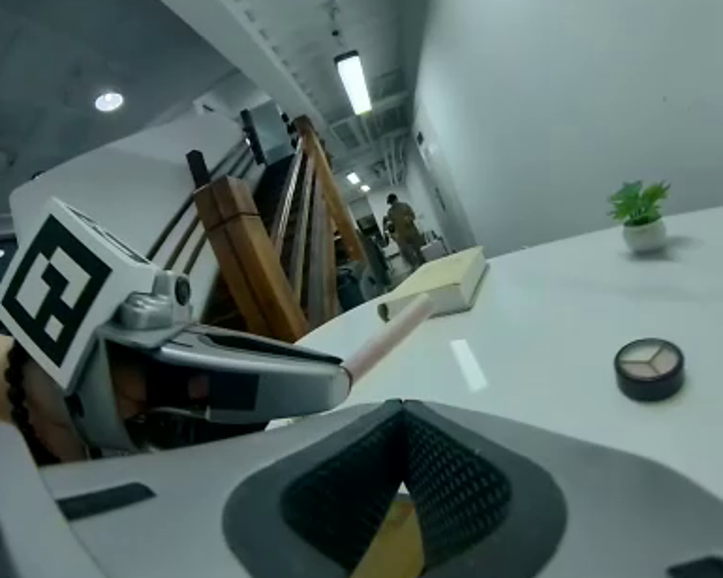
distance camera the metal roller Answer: Metal roller not visible
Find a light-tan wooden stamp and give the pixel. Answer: Not visible
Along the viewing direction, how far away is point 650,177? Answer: 49 centimetres
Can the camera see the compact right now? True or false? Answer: True
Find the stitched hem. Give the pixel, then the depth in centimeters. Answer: No stitched hem in this image
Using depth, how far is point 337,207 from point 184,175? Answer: 187 centimetres
